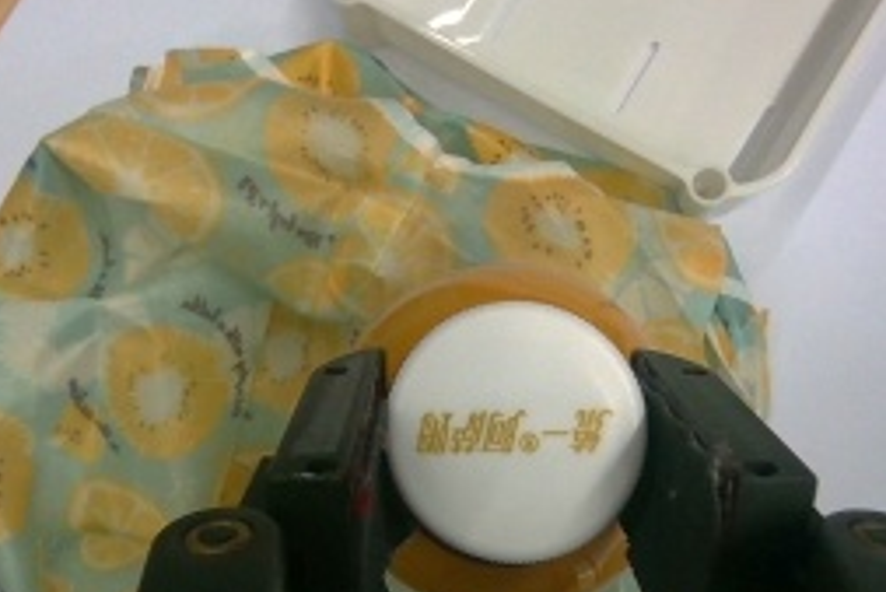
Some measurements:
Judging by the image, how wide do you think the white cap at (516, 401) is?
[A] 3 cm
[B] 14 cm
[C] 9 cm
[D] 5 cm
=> [A] 3 cm
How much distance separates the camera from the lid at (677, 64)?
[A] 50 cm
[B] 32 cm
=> [B] 32 cm
